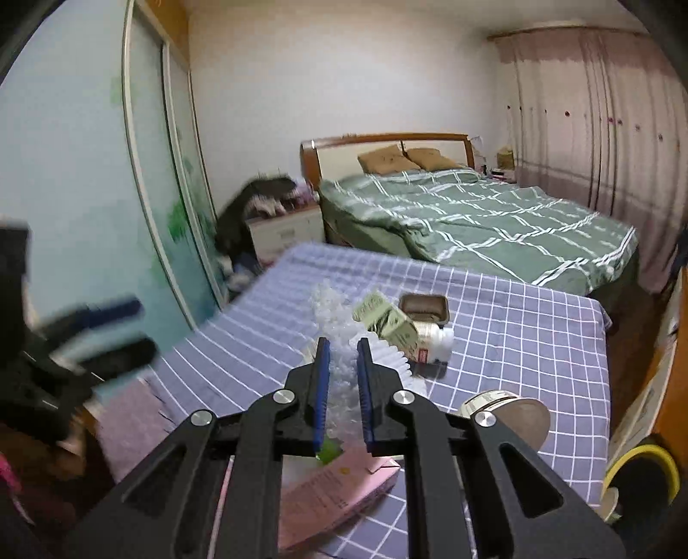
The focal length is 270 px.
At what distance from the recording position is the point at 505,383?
0.25m

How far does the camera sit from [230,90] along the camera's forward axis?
1.71m

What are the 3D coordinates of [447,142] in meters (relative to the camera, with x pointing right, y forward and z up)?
(1.160, 2.451, 1.514)

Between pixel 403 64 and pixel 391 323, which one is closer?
pixel 391 323

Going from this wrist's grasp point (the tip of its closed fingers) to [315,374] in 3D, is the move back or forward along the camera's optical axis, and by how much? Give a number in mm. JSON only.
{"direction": "back", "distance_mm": 37}

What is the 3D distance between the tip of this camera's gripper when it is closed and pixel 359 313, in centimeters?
16.8

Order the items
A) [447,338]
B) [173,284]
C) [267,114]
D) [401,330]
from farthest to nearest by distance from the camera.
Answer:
[267,114] > [173,284] > [447,338] > [401,330]

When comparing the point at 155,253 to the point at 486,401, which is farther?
the point at 155,253

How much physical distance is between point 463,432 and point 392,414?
0.076 ft

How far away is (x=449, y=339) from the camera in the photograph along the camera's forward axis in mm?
278

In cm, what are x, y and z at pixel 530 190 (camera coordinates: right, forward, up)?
(152.7, 164.8, 73.1)

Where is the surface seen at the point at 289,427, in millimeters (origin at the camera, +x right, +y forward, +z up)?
(-15, 69, -43)

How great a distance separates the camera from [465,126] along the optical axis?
247.0 centimetres

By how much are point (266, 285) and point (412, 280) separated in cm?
28.5

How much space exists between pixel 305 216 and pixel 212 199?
0.92m

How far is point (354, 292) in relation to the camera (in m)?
0.46

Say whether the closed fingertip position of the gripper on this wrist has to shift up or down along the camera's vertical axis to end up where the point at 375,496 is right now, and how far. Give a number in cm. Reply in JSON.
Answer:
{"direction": "down", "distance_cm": 12.8}

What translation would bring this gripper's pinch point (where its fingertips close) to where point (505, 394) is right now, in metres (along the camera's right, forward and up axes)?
(0.128, 0.036, -0.053)

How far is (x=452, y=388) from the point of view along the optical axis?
0.858ft

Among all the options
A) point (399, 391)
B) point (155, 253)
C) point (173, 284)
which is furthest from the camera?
point (173, 284)

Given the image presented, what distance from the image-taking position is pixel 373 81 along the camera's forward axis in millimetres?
2031

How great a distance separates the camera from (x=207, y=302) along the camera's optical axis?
1.55 metres

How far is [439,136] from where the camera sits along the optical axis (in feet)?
7.92

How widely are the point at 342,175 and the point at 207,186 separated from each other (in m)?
1.23

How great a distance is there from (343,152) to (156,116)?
1.65m

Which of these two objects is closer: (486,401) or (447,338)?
(486,401)

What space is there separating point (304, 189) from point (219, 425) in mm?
2230
